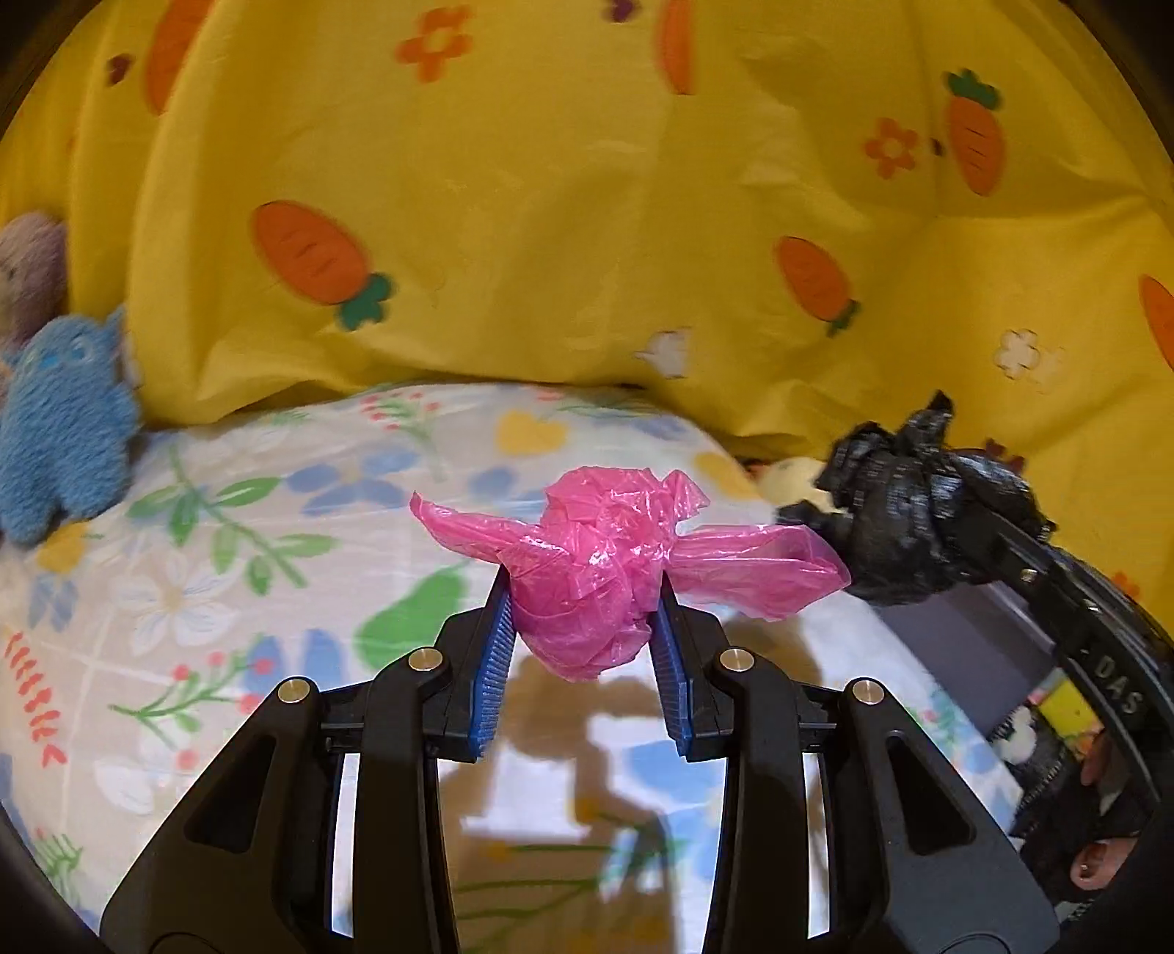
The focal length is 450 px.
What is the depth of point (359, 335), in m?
0.388
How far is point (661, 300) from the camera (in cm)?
36.9
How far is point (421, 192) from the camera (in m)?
0.314
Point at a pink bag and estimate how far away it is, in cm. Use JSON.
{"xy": [585, 571], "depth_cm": 9.4}
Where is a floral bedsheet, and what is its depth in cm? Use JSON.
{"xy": [263, 551], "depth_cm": 23.7}
